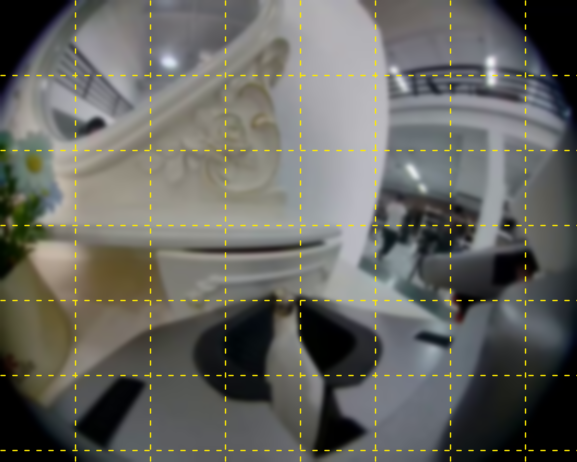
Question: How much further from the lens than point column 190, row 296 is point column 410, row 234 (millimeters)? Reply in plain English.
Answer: Close to 3628 mm.

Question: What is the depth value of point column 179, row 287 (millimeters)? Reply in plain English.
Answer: Roughly 84 mm.

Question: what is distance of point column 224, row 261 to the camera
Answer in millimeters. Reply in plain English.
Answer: Looks like 95 mm.

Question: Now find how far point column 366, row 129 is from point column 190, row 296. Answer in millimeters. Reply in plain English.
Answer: Straight line: 569 mm.

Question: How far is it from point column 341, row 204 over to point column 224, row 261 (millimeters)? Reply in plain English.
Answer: Somewhere around 364 mm.

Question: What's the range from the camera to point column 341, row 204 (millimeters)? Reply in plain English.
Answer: The depth is 378 mm.

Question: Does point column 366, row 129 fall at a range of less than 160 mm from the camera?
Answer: nope

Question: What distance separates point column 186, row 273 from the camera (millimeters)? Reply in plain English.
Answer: Its depth is about 85 mm.

